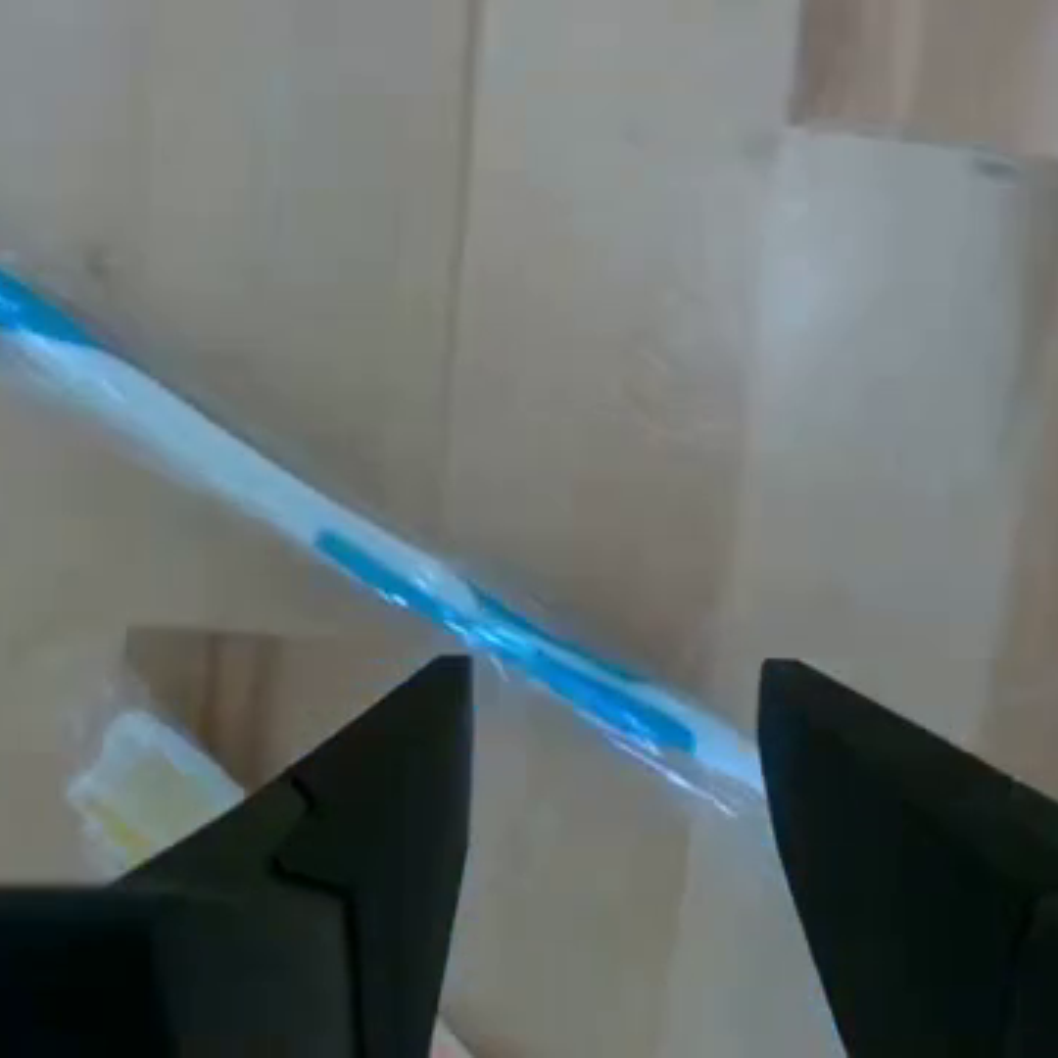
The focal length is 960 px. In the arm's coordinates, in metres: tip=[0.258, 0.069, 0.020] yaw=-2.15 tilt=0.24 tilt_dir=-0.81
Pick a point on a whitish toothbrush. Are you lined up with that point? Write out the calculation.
Whitish toothbrush: pixel (627, 703)
Going straight down, the gripper lands at: (583, 626)
Error right in the image ≈ 0.007 m
Error up in the image ≈ -0.011 m
Image right, in the arm's axes = (cos(yaw), sin(yaw)) = (cos(-2.15), sin(-2.15)) = (-0.547, -0.837)
Image up, in the arm's axes = (-sin(yaw), cos(yaw)) = (0.837, -0.547)
Move = error right × image right + error up × image up = 0.007 × (-0.547, -0.837) + (-0.011) × (0.837, -0.547) = (-0.013, 0.000) m
Goal = tip + move = (0.258, 0.069) + (-0.013, 0.000) = (0.245, 0.069) m
Distance to move = √((-0.013)² + 0.000²) = 0.013 m
Lined up (within 0.02 m)? 0.013 < 0.02, so yes
